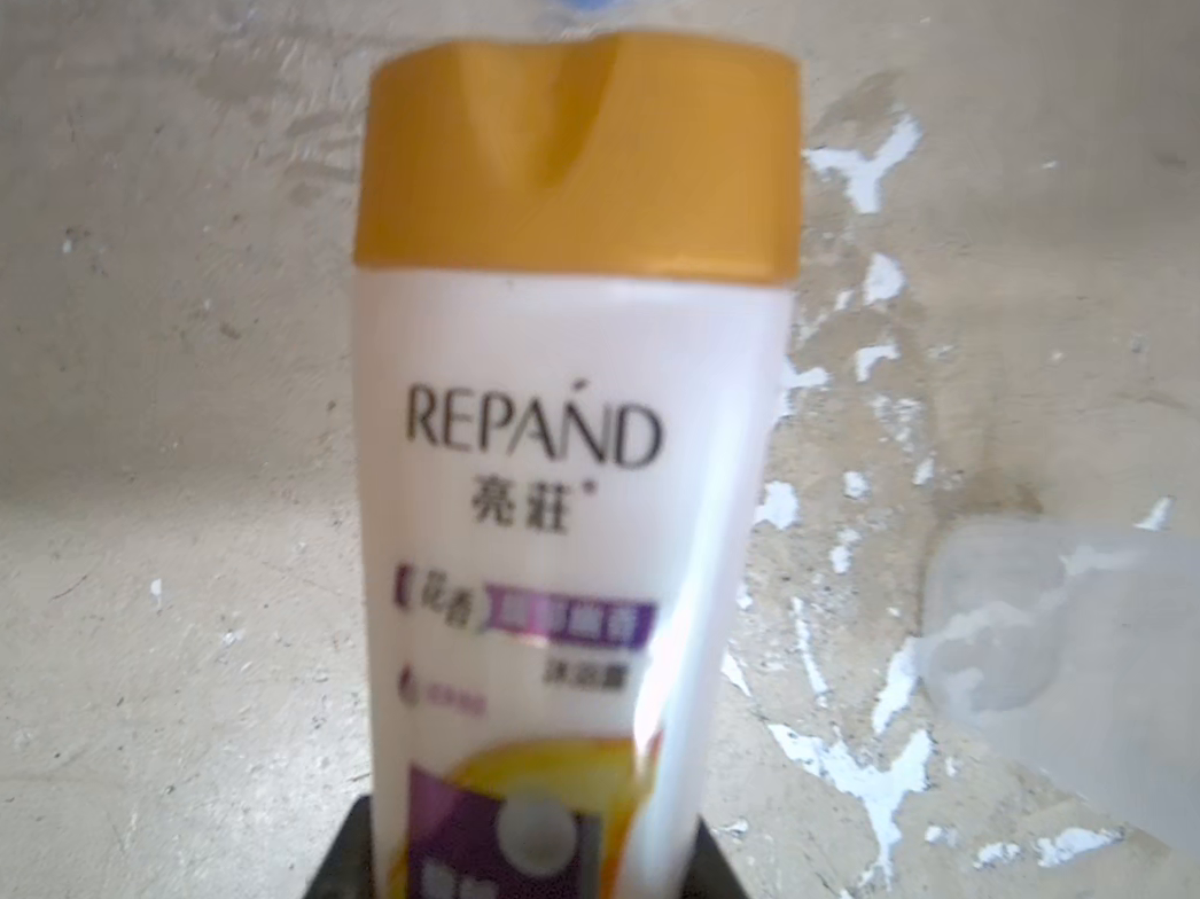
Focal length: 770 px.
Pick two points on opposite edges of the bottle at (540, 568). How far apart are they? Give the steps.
Real span ~ 3.3 cm
Endpoints: (363, 568), (739, 568)
Apparent span = 739 - 363 = 376 px
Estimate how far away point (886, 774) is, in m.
0.246
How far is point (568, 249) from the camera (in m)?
0.060
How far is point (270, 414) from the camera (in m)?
0.188
